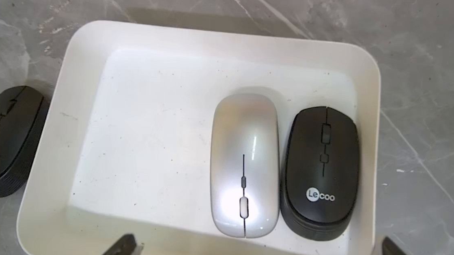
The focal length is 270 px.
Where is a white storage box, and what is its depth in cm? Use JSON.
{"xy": [121, 163], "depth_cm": 26.3}
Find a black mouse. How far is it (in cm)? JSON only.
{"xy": [318, 185], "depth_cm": 20.3}
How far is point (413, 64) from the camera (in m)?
0.248
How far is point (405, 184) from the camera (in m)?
0.227
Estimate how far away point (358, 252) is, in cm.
21.0
